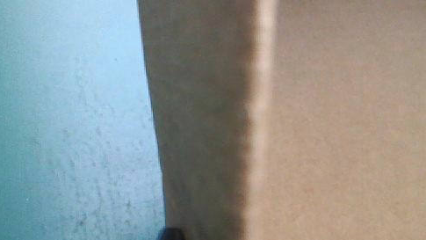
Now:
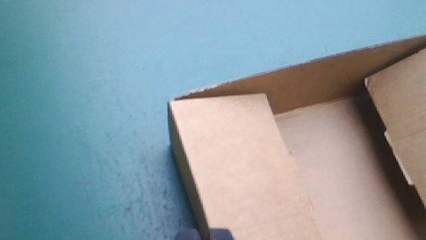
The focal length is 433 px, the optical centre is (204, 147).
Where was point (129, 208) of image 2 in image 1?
[82, 222]
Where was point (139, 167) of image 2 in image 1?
[99, 172]
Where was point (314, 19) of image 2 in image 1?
hidden
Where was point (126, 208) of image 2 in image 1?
[78, 221]
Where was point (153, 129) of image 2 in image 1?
[121, 129]
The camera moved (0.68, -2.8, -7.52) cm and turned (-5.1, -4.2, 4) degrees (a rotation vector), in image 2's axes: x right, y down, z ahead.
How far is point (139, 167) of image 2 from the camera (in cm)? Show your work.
In image 1: (99, 172)
Lens distortion: small
Without the rotation = (99, 172) rotated by (5.1, 4.2, -4) degrees = (133, 139)
Shift in y = 139 - 167 = -28 px
Pixels from centre = 139 - 147 = -8 px
Depth = (focal length * move down - pixels from centre * move ahead) / shift = (433 * (-2.8) - (-8) * (-7.52)) / (-28) = (-1212.4 - 60.16) / (-28) = -1272.56 / (-28) = 45.4 cm
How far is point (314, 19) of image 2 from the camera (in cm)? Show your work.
In image 1: hidden, so can't triangulate
Depth ≈ 53.9 cm
